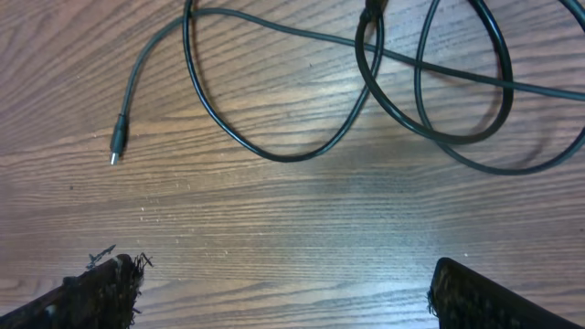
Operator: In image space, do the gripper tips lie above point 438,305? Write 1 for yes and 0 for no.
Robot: 1
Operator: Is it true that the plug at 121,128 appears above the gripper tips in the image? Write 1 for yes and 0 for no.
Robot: 1
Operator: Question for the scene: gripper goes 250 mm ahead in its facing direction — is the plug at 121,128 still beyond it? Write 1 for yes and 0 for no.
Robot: 0
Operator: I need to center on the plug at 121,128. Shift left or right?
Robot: left
